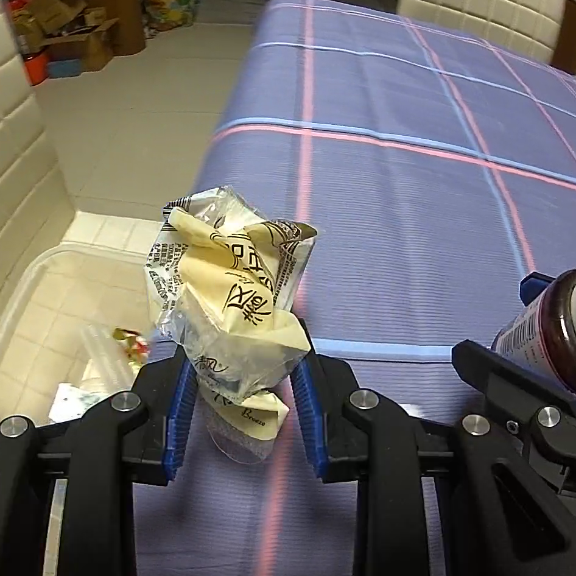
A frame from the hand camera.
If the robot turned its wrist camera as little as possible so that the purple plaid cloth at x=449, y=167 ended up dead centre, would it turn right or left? right
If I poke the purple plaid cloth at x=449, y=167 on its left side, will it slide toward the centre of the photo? no
